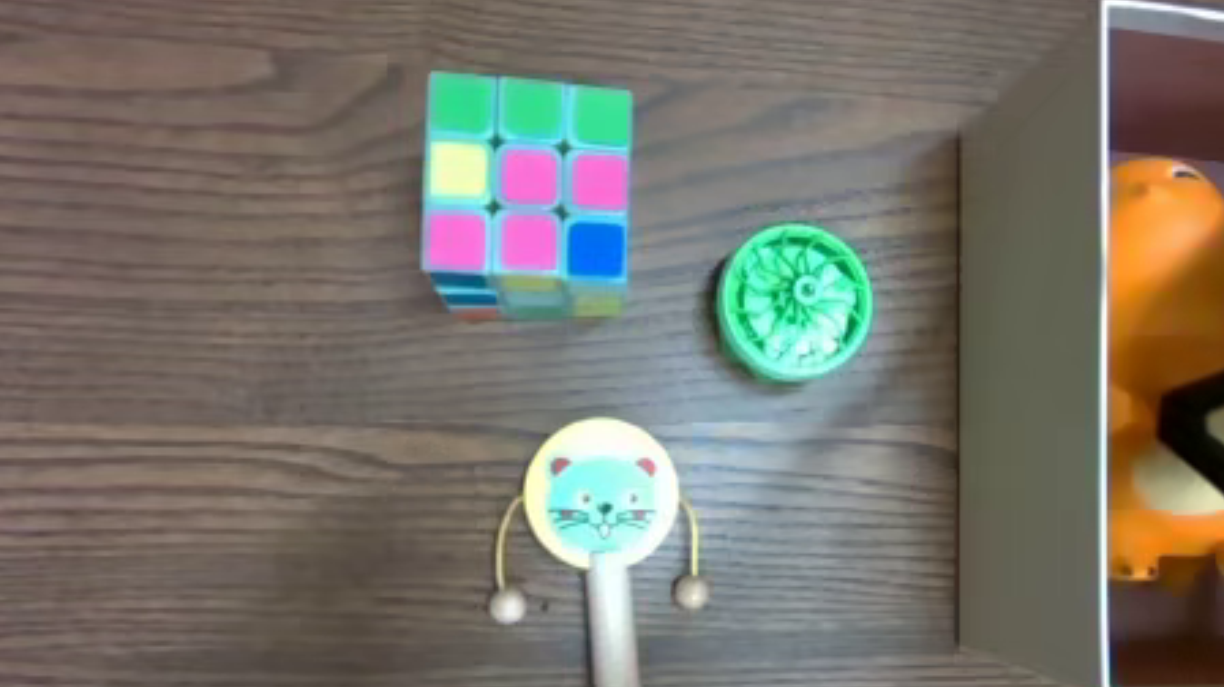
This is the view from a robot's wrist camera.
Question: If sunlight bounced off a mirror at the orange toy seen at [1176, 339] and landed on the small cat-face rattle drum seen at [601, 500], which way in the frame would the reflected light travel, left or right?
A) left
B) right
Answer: A) left

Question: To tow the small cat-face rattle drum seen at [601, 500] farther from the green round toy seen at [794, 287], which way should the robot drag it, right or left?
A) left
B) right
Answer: A) left

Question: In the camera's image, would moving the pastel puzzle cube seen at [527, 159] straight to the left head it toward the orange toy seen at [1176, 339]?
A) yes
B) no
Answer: B) no

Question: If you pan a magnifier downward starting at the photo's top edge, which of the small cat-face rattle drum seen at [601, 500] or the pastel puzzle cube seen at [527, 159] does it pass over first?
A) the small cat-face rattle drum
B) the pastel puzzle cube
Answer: B) the pastel puzzle cube

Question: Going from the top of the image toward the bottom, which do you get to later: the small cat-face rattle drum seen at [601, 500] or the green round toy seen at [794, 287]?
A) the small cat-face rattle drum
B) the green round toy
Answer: A) the small cat-face rattle drum

